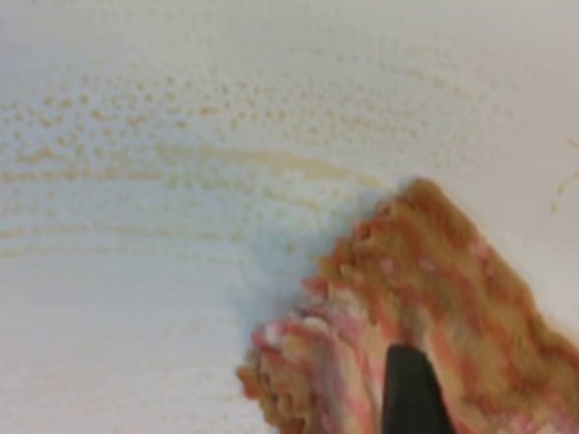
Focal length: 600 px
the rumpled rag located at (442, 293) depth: 0.196 m
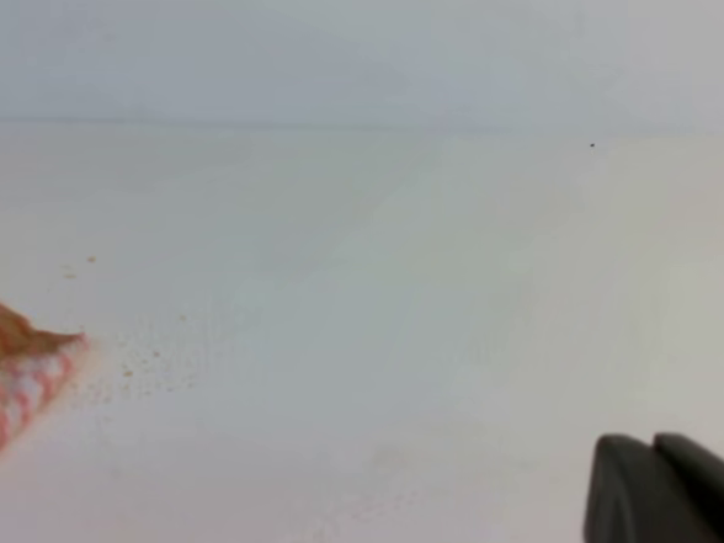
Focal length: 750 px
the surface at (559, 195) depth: 0.526 m
